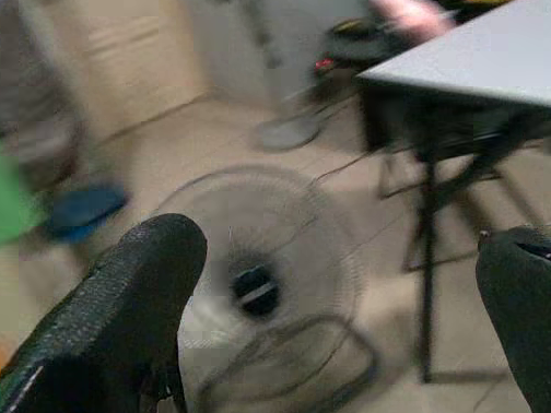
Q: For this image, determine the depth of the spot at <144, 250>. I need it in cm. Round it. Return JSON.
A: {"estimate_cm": 8}
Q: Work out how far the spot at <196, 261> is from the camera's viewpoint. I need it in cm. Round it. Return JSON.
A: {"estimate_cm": 10}
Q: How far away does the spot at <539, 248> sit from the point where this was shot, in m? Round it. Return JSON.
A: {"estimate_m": 0.08}
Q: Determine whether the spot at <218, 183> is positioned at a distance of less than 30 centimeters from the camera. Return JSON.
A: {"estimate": false}
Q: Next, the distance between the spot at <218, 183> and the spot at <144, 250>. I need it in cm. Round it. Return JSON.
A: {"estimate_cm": 77}
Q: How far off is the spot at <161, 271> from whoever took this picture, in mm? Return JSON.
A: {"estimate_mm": 79}
